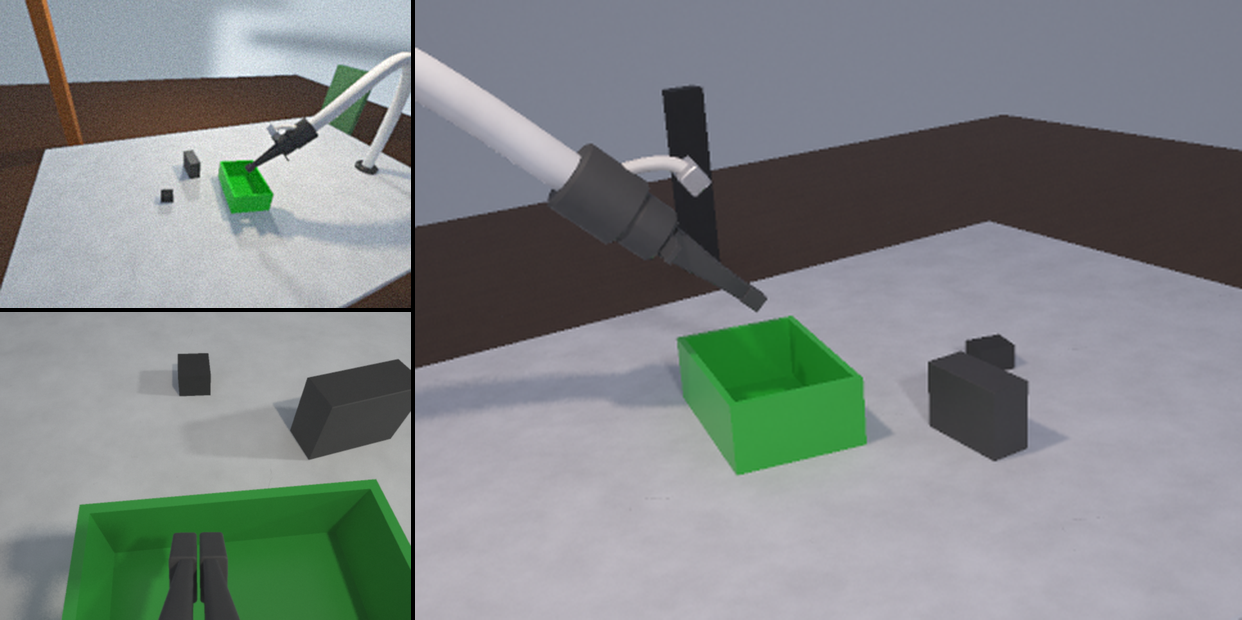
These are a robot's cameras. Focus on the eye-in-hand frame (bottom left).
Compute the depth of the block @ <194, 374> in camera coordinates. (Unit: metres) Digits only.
0.349
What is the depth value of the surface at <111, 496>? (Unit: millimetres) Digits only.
288
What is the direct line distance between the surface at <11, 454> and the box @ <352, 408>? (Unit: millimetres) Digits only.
330
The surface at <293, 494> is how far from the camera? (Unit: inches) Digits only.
8.1
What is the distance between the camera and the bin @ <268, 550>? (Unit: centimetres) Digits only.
25.5
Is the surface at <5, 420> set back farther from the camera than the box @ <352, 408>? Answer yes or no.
yes
